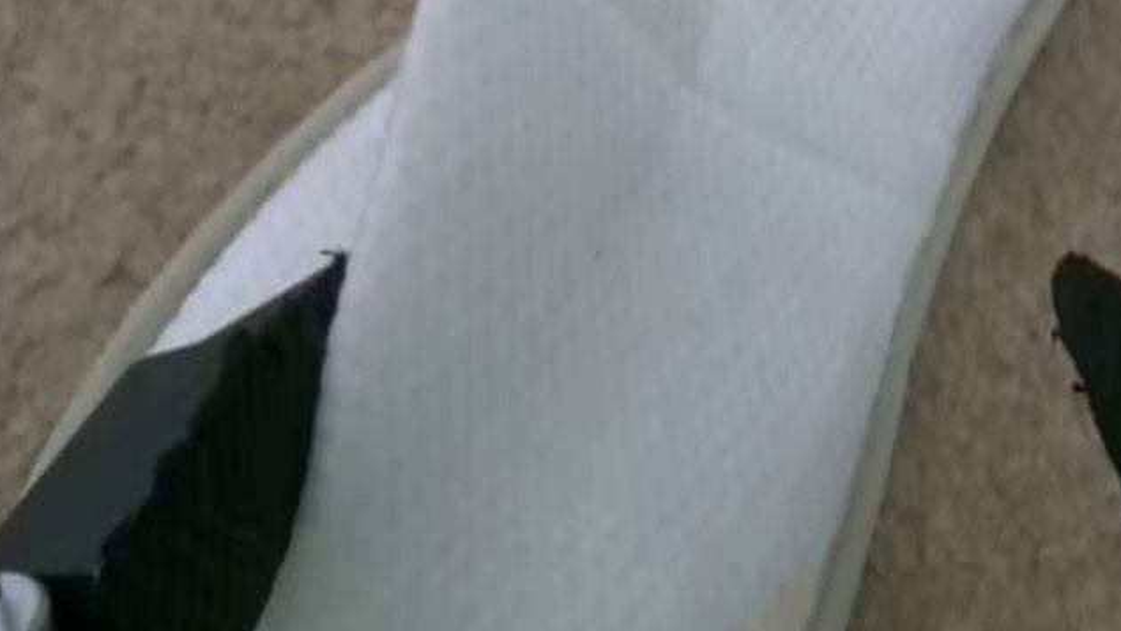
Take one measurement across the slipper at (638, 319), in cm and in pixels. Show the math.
Actual span ≈ 12.3 cm
Opposite edges: (248, 178), (898, 414)
Span in the image = √((898 − 248)² + (414 − 178)²) = 692 px
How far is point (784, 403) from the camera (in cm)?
14.5
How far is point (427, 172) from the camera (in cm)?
12.5
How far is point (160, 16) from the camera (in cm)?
16.9
